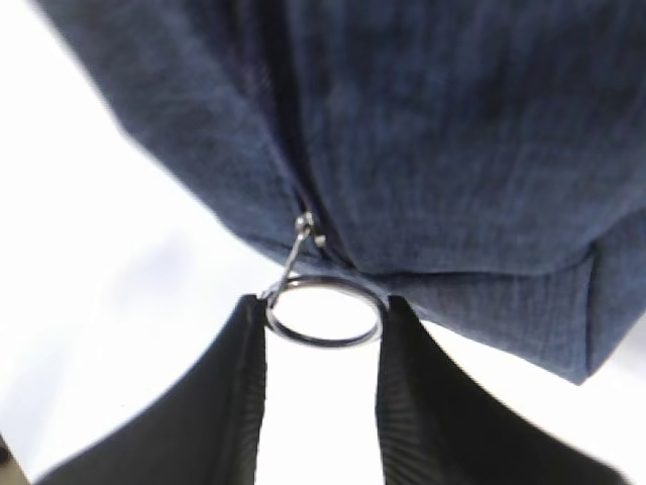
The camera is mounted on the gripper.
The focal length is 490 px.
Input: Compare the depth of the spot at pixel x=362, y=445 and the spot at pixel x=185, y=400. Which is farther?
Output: The spot at pixel x=362, y=445 is the farther one.
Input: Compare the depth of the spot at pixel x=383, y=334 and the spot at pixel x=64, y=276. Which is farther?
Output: The spot at pixel x=64, y=276 is the farther one.
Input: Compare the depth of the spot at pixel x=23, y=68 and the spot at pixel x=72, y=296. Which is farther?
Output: The spot at pixel x=23, y=68 is the farther one.
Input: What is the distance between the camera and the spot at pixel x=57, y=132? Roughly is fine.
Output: 38 centimetres from the camera.
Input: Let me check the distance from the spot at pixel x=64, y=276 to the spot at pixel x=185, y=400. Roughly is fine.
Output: Around 29 centimetres.
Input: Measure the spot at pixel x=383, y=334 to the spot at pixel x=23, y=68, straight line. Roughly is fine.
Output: I get 46 centimetres.
